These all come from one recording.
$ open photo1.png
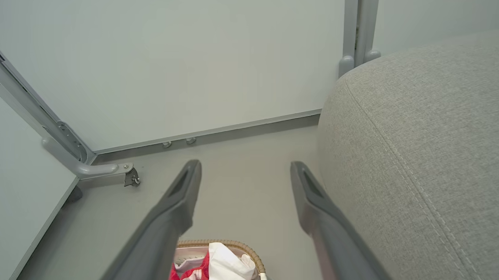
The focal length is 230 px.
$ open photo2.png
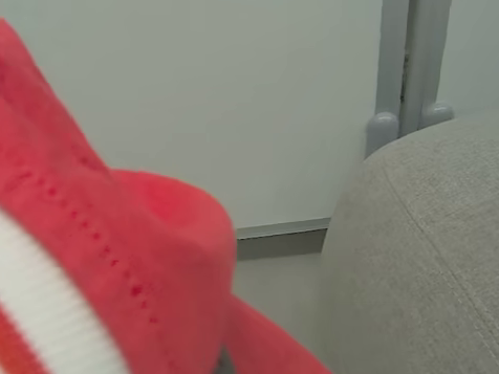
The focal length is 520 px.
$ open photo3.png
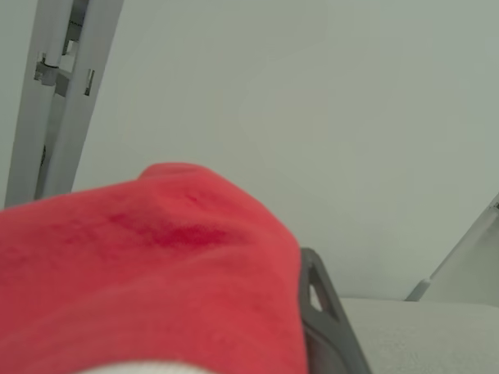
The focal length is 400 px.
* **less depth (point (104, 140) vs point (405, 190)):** Point (104, 140)
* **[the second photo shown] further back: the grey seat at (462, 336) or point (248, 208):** Point (248, 208)
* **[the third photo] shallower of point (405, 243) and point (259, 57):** Point (259, 57)
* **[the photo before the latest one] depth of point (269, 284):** 752 millimeters
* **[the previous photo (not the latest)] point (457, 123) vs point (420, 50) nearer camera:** Point (457, 123)
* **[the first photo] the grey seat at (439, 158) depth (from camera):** 206 millimeters
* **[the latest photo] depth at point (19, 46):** 475 millimeters
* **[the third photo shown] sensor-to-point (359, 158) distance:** 732 millimeters
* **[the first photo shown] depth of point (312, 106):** 695 millimeters
